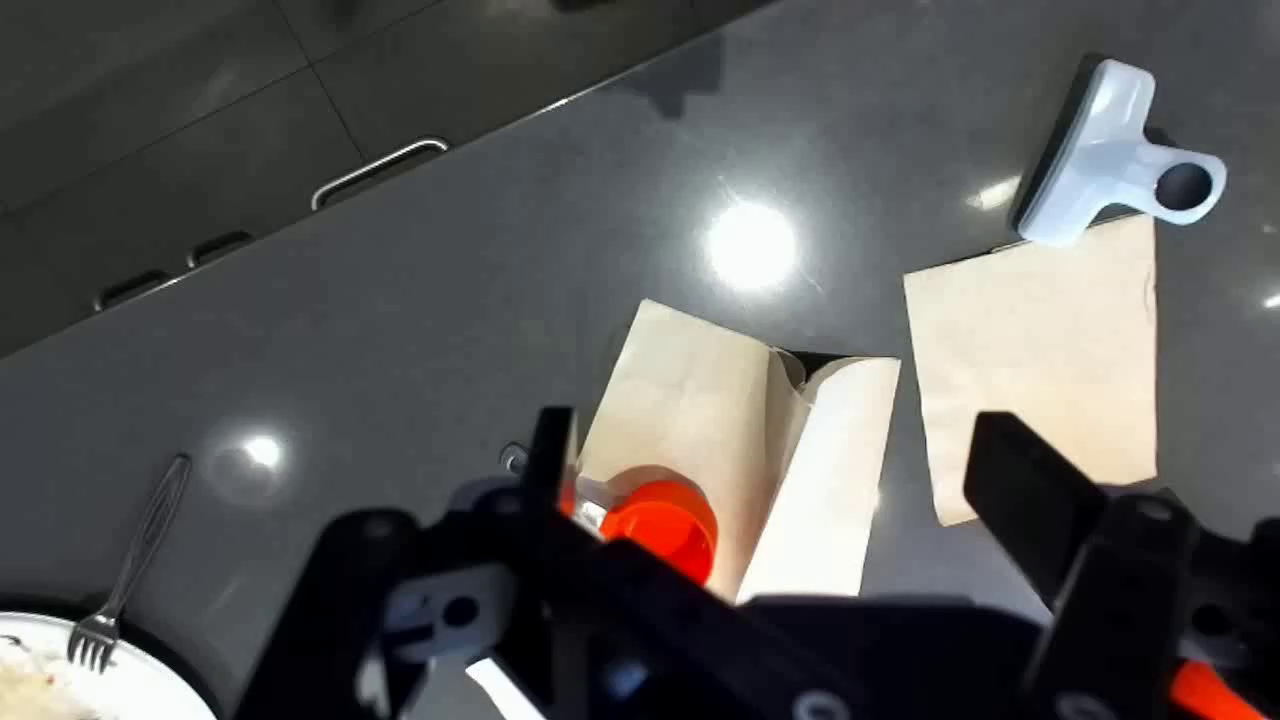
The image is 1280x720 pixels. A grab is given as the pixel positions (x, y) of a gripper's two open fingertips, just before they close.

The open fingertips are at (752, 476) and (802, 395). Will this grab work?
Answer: No

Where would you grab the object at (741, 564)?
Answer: [[721, 466], [822, 463]]

